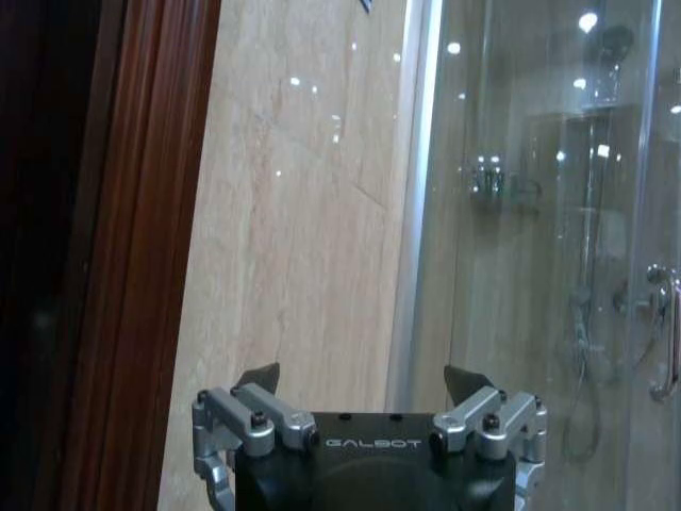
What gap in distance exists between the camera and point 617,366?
51.4cm

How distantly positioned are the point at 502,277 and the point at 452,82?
0.995 feet

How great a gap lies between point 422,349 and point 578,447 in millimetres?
259

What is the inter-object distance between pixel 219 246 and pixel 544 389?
0.523 meters

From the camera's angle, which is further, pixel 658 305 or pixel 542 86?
pixel 542 86

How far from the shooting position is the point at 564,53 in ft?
1.993

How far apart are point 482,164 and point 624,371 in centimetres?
32.9

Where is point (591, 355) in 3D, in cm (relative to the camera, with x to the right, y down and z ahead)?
(37.8, 10.8, 53.1)

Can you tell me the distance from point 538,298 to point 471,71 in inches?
13.65

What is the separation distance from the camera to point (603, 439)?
0.510 meters

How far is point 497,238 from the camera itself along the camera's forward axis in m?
0.616

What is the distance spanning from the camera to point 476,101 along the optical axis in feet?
2.173

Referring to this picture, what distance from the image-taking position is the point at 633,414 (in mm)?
498

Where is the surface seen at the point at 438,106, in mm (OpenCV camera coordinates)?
(183, -228, 680)

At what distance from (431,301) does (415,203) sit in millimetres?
142

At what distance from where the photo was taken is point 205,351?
30.6cm

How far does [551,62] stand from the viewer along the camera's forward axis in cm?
61.5

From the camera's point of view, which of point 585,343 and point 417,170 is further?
point 417,170

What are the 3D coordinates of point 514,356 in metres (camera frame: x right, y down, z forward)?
(0.283, 0.119, 0.581)

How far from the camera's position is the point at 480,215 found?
634mm

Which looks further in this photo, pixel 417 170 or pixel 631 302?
pixel 417 170
